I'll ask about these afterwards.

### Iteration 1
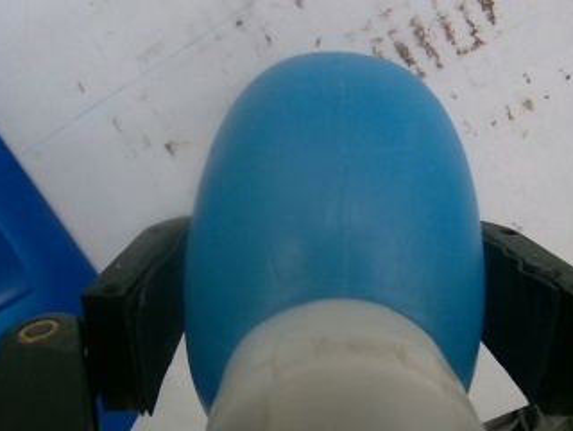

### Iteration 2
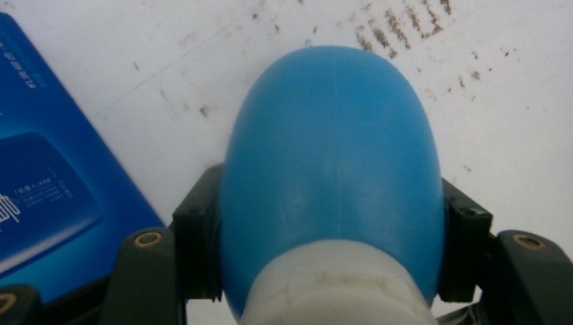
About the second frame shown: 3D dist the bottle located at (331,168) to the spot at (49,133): 20cm
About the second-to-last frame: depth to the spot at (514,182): 22cm
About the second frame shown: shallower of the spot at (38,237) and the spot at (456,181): the spot at (38,237)
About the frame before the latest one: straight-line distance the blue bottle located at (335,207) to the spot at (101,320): 5cm
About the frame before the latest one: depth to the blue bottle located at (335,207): 7cm
